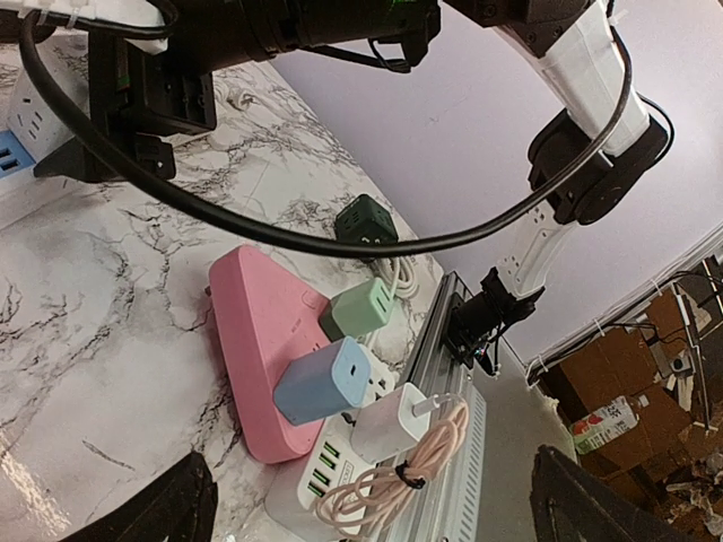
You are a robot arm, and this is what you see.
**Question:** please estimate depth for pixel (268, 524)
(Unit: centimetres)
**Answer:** 17.8 cm.

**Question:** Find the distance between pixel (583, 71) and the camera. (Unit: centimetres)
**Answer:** 20.5 cm.

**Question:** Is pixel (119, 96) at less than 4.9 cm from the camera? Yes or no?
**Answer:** No.

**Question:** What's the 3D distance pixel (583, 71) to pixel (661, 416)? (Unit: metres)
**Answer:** 2.619 m.

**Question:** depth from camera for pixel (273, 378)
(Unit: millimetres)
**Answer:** 205 mm.

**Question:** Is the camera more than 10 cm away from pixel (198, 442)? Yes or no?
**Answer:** Yes.

